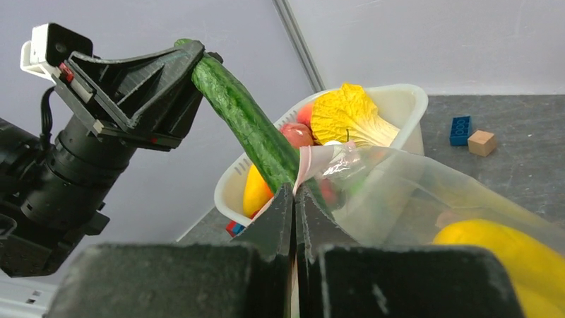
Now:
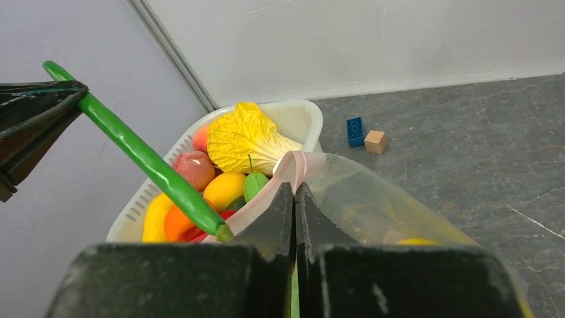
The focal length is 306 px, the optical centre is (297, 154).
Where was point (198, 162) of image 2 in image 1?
[301, 133]
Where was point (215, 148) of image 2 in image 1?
[318, 121]
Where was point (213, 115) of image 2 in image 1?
[320, 95]
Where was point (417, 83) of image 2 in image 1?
[551, 88]
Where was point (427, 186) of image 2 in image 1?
[534, 199]
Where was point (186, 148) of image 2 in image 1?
[290, 121]
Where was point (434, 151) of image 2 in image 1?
[554, 163]
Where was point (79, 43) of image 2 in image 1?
[225, 23]
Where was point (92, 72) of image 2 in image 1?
[231, 48]
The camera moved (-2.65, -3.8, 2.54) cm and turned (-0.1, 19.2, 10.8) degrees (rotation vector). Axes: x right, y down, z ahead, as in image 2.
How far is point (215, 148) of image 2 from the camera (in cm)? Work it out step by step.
In image 1: (318, 121)
Lens distortion: small
With the camera's turn undone = (318, 121) rotated by (0.1, -19.2, -10.8) degrees = (207, 126)
Shift in y = 126 − 148 = -22 px
Pixels from centre = 126 − 154 = -28 px
Depth = (focal length × move down − pixels from centre × move ahead) / shift = (306 × (-3.8) − (-28) × 2.54) / (-22) = (-1162.8 − (-71.12)) / (-22) = -1091.68 / (-22) = 49.6 cm
